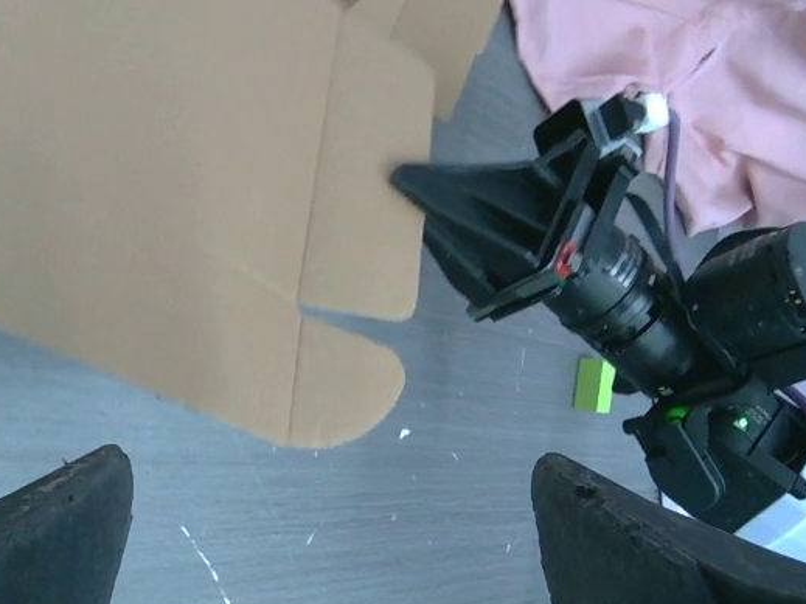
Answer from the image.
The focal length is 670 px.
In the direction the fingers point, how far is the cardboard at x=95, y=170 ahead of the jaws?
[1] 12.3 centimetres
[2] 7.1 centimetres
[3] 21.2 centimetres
1

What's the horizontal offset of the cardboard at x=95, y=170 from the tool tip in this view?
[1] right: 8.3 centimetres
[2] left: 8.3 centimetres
2

